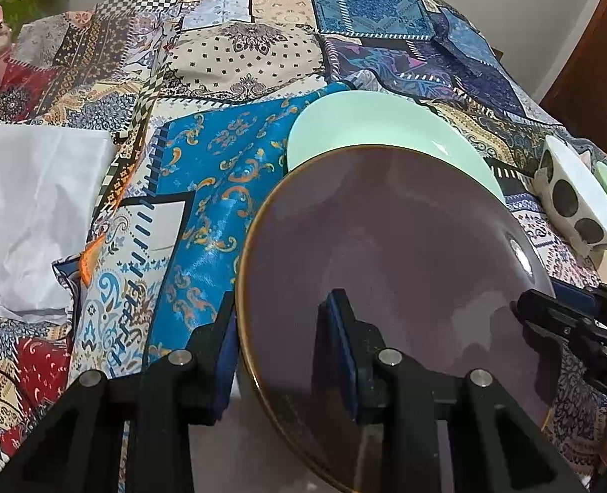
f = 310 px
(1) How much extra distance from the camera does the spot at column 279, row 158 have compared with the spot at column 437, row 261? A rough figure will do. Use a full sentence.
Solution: Along the optical axis, the spot at column 279, row 158 lies beyond the spot at column 437, row 261 by 3 centimetres.
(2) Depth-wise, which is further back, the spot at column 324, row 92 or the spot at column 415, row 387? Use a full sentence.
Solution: Comparing the spot at column 415, row 387 and the spot at column 324, row 92, the more distant object is the spot at column 324, row 92.
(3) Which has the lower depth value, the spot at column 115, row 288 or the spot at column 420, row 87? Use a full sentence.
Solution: In the depth comparison of the spot at column 115, row 288 and the spot at column 420, row 87, the closer one is the spot at column 115, row 288.
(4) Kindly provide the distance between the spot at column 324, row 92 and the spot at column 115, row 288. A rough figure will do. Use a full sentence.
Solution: The direct distance between the spot at column 324, row 92 and the spot at column 115, row 288 works out to 22 centimetres.
